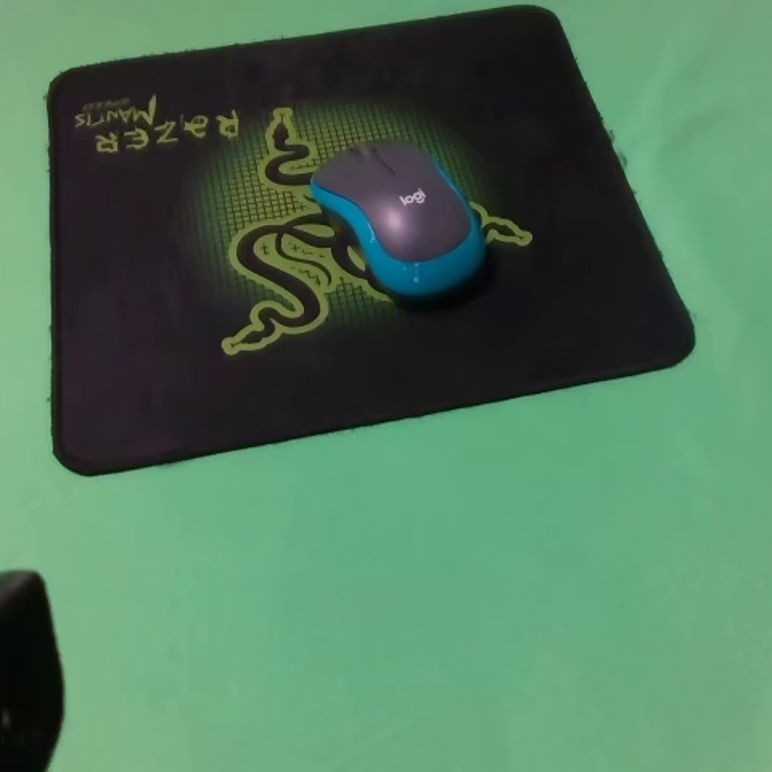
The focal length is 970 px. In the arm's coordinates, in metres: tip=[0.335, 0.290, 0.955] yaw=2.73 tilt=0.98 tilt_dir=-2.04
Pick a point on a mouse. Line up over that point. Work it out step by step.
Mouse: at (410, 217)
Where the gripper would land: below the picture
Error right in the picture ≈ 0.009 m
Error up in the picture ≈ 0.247 m
Picture right, in the arm's axes = (cos(yaw), sin(yaw)) = (cos(2.73), sin(2.73)) = (-0.916, 0.400)
Picture up, in the arm's axes = (-sin(yaw), cos(yaw)) = (-0.400, -0.916)
Move = error right · picture right + error up · picture up = 0.009 · (-0.916, 0.400) + 0.247 · (-0.400, -0.916) = (-0.107, -0.223) m
Goal = tip + move = (0.335, 0.290) + (-0.107, -0.223) = (0.228, 0.067) m
Distance to move = √((-0.107)² + (-0.223)²) = 0.247 m
Already lined up (within 0.02 m)? 0.247 ≥ 0.02, so no
